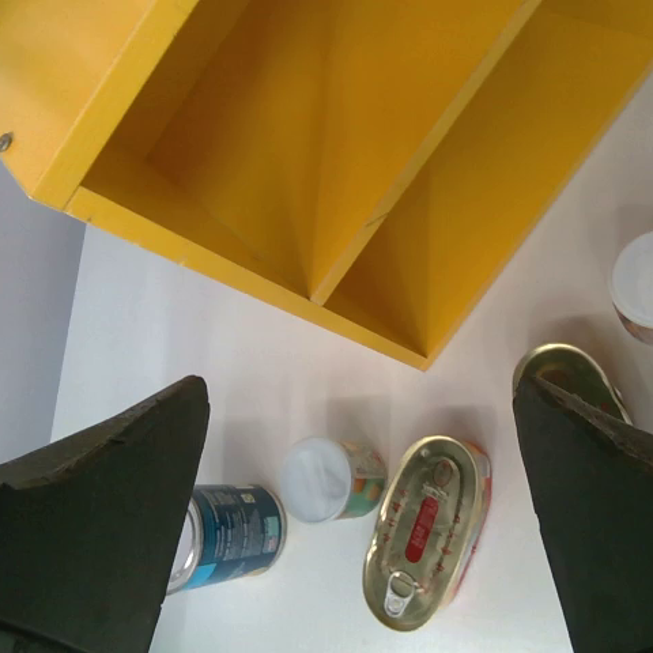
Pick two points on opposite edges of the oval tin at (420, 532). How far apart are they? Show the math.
Actual size ≈ 7.7 cm
Edges: (377, 519), (475, 549)
Apparent size = √((475 - 377)² + (549 - 519)²) = 102 px
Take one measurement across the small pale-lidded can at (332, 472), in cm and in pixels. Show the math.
Actual size ≈ 6.0 cm
Edges: (332, 441), (332, 520)
Apparent size = 520 - 441 = 79 px
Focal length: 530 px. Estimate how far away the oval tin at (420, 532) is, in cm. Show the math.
Distance from the camera = focal length · actual size / apparent size = 530 · 7.7 / 102 = 40.0 cm
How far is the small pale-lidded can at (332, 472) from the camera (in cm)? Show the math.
Distance from the camera = focal length · actual size / apparent size = 530 · 6.0 / 79 = 40.3 cm
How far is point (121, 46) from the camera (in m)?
0.174
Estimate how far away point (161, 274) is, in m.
0.690
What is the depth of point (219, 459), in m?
0.564
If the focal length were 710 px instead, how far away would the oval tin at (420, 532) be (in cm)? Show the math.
Distance from the camera = focal length · actual size / apparent size = 710 · 7.7 / 102 = 53.6 cm
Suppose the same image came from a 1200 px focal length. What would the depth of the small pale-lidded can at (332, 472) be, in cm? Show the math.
Distance from the camera = focal length · actual size / apparent size = 1200 · 6.0 / 79 = 91.1 cm
